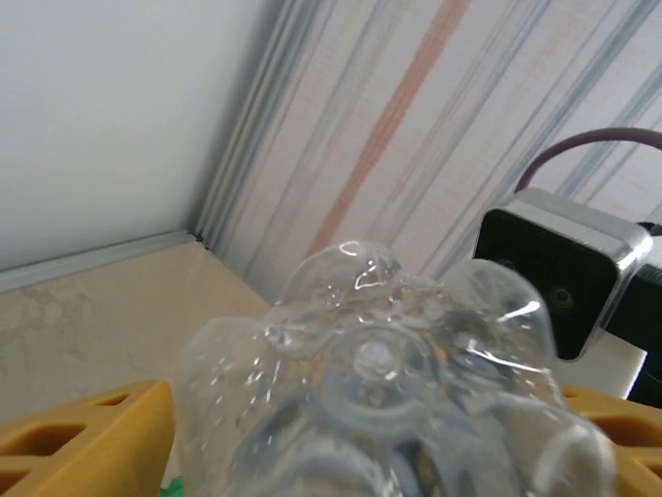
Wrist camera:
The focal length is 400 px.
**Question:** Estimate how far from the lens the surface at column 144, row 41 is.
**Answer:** That's 602 mm.

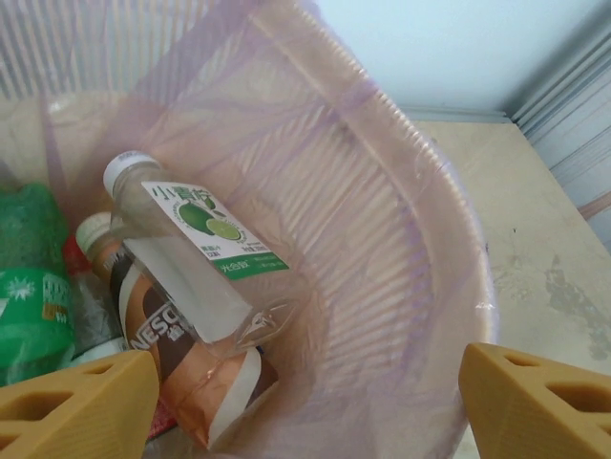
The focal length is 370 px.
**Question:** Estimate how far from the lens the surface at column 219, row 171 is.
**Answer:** That's 234 mm.

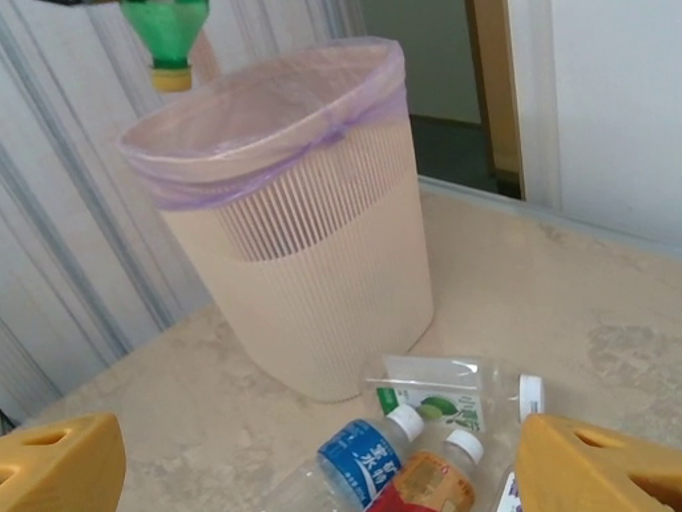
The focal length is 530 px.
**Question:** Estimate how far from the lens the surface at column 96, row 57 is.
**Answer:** That's 649 mm.

